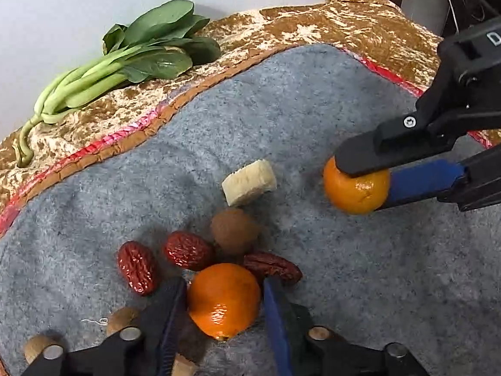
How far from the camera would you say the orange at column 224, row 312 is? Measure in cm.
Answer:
10
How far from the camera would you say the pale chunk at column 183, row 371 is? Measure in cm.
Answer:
11
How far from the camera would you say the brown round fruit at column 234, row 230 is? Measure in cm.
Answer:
13
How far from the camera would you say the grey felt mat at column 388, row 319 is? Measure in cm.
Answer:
11
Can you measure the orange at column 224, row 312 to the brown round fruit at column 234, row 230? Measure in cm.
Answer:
4
